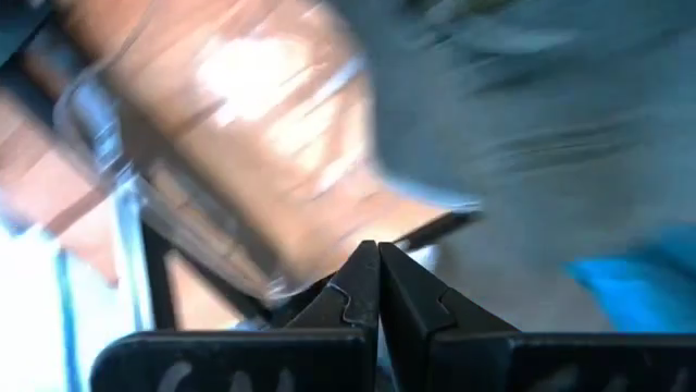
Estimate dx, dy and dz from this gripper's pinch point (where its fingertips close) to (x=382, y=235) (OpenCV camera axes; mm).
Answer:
(22, 17, 245)

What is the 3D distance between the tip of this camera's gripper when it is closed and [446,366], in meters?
0.056

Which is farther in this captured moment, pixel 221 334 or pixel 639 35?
pixel 639 35

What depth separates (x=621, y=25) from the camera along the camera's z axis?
255mm

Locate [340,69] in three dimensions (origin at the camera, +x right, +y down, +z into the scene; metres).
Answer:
(-0.008, -0.104, 0.280)

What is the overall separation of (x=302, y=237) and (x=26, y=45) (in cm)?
26.9

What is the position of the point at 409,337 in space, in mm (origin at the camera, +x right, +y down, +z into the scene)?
(12, 28, 71)

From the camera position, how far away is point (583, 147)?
0.300 m

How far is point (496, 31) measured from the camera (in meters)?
0.257

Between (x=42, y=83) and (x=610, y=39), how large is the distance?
442mm

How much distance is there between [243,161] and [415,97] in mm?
162

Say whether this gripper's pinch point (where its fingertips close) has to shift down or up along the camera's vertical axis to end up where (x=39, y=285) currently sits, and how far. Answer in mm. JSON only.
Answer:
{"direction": "down", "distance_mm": 77}

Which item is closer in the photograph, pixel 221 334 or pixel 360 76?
pixel 221 334

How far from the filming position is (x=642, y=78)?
27.1 cm

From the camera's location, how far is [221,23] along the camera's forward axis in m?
0.268

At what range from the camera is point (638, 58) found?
0.264 meters

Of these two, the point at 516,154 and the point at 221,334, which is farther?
the point at 516,154

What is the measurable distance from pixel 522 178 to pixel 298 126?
0.205 m

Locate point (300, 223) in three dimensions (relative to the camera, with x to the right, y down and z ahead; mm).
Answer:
(-49, 24, 349)

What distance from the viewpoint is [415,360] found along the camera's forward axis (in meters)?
0.068

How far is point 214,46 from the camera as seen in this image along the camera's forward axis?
27.6 cm

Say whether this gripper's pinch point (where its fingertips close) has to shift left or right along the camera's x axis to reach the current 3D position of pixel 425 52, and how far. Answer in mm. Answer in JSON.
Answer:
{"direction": "right", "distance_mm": 47}

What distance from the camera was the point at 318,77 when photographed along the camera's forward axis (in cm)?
28.4

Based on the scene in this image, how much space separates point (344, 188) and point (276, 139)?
76mm

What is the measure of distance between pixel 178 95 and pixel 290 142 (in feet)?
0.329
